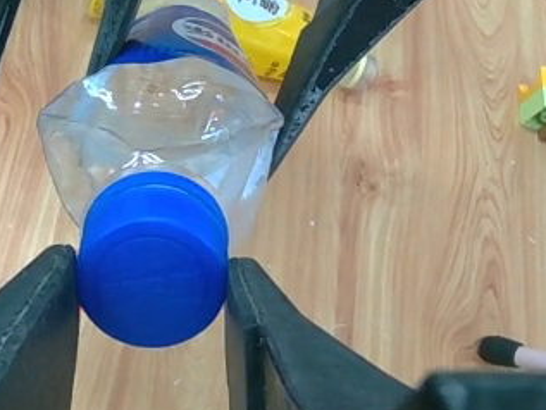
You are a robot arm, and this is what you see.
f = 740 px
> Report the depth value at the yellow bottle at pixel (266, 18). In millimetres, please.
about 514 millimetres
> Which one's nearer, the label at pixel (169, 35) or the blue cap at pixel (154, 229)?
the blue cap
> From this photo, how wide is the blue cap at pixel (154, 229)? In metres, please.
about 0.028 metres
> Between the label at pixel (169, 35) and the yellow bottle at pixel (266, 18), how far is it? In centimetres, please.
about 29.0 centimetres
